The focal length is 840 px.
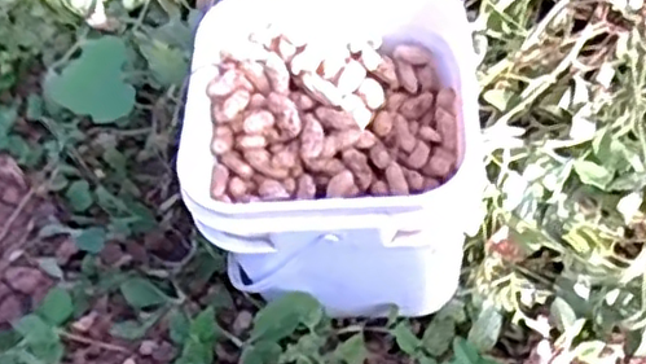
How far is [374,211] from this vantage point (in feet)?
1.80

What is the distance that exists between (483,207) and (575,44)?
171mm

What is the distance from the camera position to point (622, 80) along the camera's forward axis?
0.74m

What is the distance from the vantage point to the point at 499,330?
0.70 m

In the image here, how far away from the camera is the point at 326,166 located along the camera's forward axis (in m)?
0.64

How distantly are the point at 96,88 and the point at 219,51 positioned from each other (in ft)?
0.35

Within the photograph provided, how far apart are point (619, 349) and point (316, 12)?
379 millimetres

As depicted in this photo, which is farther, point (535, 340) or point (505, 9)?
point (505, 9)

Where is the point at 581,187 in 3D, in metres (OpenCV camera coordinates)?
(0.228, 0.005, 0.739)

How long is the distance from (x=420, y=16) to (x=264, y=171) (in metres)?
0.17

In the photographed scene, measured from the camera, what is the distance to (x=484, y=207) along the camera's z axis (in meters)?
0.75

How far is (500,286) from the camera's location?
0.73 m

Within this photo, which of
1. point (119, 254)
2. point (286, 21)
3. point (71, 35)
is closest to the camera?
point (286, 21)

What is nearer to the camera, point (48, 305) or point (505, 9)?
point (48, 305)

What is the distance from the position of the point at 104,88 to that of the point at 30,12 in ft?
0.78

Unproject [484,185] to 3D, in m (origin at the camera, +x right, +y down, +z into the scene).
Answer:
(0.143, 0.003, 0.741)

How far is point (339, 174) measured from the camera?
62.7 centimetres

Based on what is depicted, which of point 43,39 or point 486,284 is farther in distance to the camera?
point 43,39

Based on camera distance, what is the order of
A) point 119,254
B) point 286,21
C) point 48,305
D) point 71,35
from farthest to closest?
point 71,35 > point 119,254 > point 286,21 > point 48,305

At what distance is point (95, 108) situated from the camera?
68.3cm

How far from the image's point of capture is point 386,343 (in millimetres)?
694

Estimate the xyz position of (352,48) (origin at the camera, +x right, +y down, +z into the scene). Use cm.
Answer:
(2.4, -10.8, 68.0)

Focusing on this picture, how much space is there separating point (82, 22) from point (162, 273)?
0.969ft
